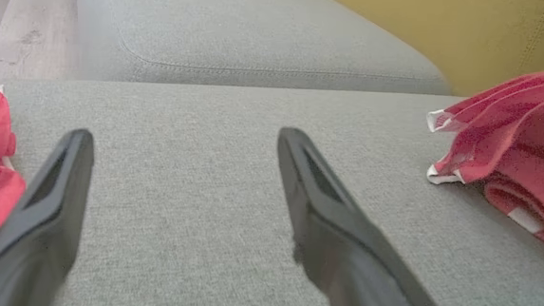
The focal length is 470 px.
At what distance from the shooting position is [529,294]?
28.6cm

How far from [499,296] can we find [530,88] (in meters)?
0.120

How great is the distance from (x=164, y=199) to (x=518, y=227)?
9.15 inches

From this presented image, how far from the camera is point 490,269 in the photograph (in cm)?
29.5

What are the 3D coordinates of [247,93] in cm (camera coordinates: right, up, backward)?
(-2.4, 5.8, -45.6)

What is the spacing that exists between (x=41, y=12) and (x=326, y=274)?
184.9 cm

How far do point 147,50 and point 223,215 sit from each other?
402mm

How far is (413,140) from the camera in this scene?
418mm

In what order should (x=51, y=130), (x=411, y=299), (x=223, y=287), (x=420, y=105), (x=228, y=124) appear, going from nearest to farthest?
(x=411, y=299) < (x=223, y=287) < (x=51, y=130) < (x=228, y=124) < (x=420, y=105)

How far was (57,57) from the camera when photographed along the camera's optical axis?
4.267ft

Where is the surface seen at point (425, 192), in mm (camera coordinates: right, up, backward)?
(105, -26, -348)

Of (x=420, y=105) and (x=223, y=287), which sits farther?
(x=420, y=105)

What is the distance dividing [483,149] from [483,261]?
0.074 metres

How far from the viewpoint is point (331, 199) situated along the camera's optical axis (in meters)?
0.090

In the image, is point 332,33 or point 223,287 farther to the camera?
point 332,33

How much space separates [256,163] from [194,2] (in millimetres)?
511

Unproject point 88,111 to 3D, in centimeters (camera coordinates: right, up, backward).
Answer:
(-14.4, 3.2, -34.8)

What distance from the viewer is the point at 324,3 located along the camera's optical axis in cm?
97.7

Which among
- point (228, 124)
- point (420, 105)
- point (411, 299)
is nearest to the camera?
point (411, 299)

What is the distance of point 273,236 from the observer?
10.66 inches

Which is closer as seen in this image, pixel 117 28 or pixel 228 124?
pixel 228 124

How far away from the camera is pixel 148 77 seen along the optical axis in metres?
0.589

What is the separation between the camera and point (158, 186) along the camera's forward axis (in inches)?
11.10
